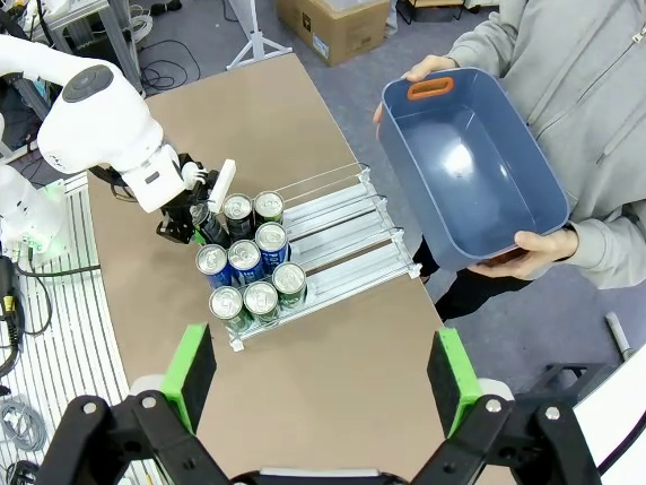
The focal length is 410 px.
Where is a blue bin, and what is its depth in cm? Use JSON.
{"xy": [477, 179], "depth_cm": 61.9}
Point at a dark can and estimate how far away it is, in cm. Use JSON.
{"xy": [214, 265], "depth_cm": 62.5}
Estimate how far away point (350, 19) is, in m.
1.88
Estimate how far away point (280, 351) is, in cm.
70.9
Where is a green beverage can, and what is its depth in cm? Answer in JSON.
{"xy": [288, 276], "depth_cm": 62.1}
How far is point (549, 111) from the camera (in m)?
0.53
